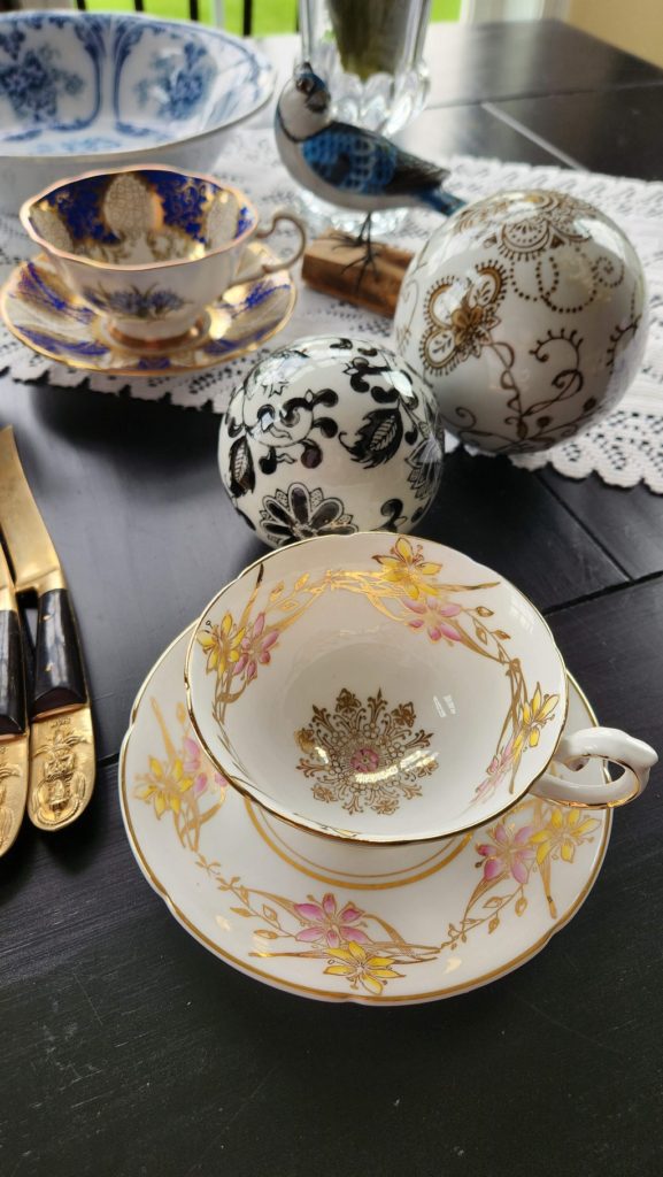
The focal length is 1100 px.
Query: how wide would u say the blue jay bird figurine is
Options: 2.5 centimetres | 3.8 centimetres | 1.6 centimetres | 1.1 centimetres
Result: 3.8 centimetres
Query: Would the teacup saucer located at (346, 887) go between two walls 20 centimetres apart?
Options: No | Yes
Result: Yes
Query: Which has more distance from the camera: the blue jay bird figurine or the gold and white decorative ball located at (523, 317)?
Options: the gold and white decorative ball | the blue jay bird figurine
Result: the blue jay bird figurine
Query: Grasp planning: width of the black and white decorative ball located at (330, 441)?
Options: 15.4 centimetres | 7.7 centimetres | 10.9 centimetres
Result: 7.7 centimetres
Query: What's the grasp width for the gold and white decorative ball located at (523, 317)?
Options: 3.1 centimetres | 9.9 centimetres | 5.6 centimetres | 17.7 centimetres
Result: 9.9 centimetres
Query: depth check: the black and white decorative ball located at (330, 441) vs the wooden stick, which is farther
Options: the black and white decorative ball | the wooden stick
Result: the wooden stick
